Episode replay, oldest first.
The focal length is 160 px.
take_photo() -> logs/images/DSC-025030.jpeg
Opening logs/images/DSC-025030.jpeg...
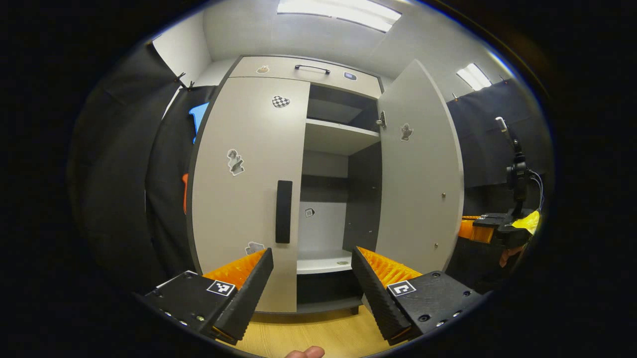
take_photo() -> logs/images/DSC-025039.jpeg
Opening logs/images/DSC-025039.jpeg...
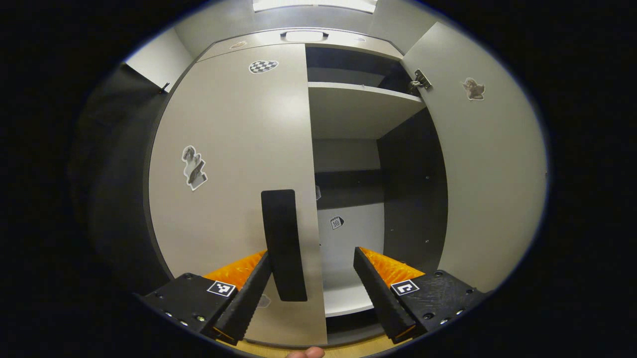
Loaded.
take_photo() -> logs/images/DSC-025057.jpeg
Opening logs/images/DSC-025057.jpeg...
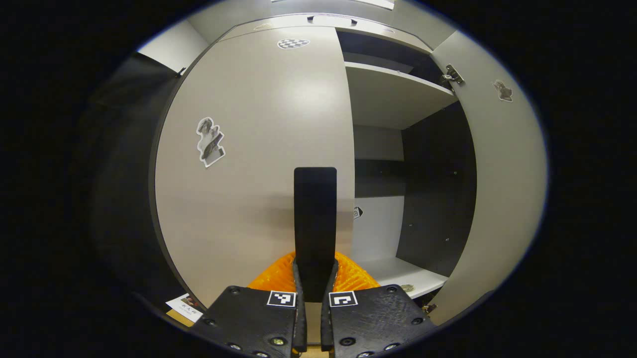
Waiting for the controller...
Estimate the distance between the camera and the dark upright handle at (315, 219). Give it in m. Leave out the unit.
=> 0.11
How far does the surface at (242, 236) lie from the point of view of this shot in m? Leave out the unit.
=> 0.13
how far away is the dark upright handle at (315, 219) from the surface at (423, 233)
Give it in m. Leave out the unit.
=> 0.37
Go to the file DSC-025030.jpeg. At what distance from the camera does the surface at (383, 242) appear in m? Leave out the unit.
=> 0.37
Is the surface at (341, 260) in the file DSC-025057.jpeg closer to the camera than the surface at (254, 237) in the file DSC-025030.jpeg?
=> yes
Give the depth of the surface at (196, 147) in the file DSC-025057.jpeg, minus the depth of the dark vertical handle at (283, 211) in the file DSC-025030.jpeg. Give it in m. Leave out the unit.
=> -0.16
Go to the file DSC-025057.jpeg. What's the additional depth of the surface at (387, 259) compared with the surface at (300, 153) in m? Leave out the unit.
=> 0.31
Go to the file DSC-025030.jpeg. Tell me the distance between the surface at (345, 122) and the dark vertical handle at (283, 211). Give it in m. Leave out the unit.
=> 0.53
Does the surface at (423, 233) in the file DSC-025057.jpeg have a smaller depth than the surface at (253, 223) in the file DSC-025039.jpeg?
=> no
